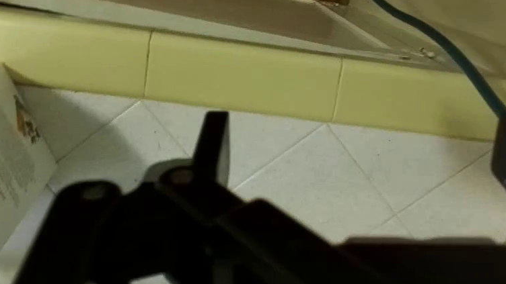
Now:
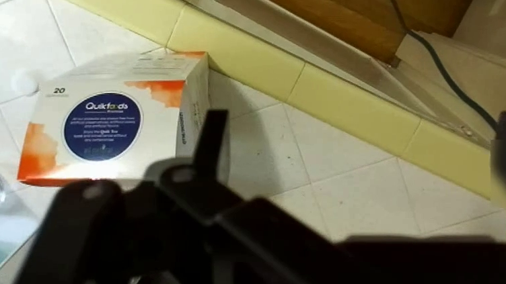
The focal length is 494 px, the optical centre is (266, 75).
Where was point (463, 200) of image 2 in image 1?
[437, 151]
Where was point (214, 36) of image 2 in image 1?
[2, 37]
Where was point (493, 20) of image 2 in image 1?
out of view
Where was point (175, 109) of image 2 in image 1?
out of view
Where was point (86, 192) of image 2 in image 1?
on the gripper
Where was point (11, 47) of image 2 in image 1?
out of view
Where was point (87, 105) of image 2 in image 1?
out of view
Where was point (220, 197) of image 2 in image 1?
on the gripper
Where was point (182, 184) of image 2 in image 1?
on the gripper
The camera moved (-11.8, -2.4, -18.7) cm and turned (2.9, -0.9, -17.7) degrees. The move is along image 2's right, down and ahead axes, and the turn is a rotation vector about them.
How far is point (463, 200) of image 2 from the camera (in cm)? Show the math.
Match in image 1: (437, 151)
Lens distortion: small
With the camera's turn undone = (437, 151) rotated by (-2.9, 0.9, 17.7) degrees = (412, 228)
Shift in x = 412 − 463 = -51 px
Pixels from centre = 412 − 266 = 146 px
Depth = (focal length × move right − pixels from centre × move ahead) / shift = (494 × (-11.8) − 146 × (-18.7)) / (-51) = (-5829.2 − (-2730.2)) / (-51) = -3099 / (-51) = 60.8 cm
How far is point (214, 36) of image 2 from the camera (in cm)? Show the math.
Match in image 1: (2, 37)
Lens distortion: small
With the camera's turn undone = (2, 37) rotated by (-2.9, 0.9, 17.7) degrees = (33, -14)
Shift in x = 33 − 214 = -181 px
Pixels from centre = 33 − 266 = -233 px
Depth = (focal length × move right − pixels from centre × move ahead) / shift = (494 × (-11.8) − (-233) × (-18.7)) / (-181) = (-5829.2 − 4357.1) / (-181) = -10186.3 / (-181) = 56.3 cm
